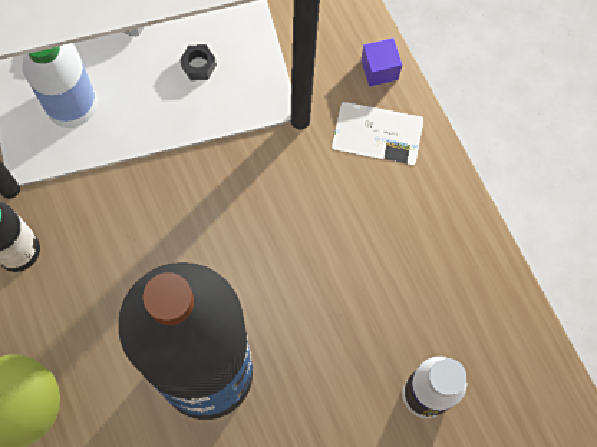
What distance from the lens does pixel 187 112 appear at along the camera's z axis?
3.016 feet

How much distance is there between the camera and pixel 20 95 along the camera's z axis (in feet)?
3.024

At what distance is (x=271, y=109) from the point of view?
3.026ft

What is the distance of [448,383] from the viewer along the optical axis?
0.730m

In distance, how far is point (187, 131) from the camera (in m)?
0.913

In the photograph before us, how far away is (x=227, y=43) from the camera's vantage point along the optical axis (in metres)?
0.945

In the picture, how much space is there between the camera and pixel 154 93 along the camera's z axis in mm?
925

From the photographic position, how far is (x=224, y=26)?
37.45 inches
